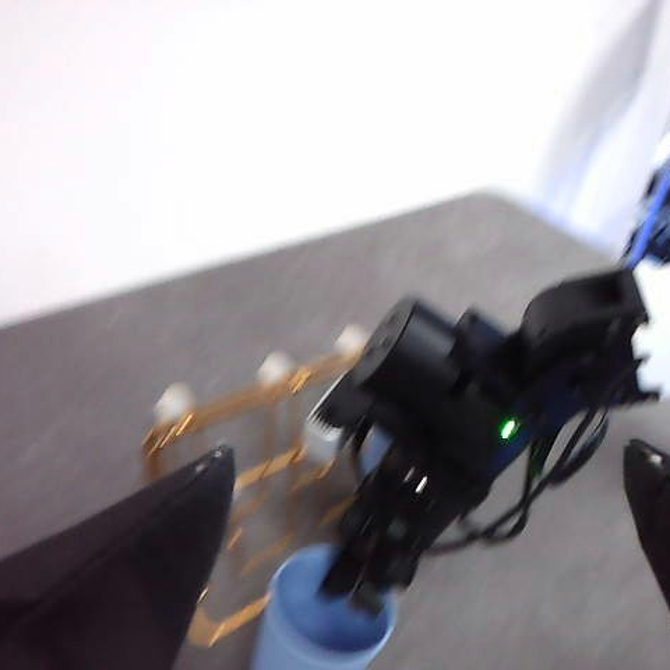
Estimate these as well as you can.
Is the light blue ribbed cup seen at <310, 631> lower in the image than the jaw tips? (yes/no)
Yes.
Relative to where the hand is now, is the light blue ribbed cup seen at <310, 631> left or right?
The light blue ribbed cup seen at <310, 631>? left.
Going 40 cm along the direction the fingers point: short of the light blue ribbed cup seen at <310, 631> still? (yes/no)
no
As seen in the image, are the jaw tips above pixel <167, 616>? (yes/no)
Yes.
